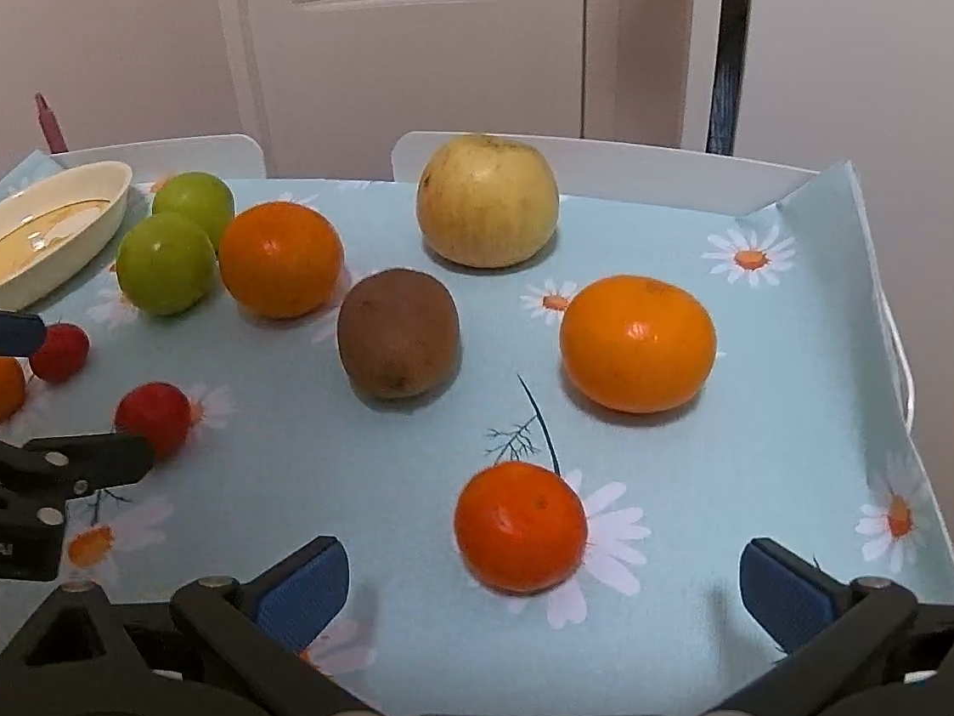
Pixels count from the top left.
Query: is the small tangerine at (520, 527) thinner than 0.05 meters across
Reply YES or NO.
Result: YES.
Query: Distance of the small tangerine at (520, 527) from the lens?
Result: 17.4 centimeters.
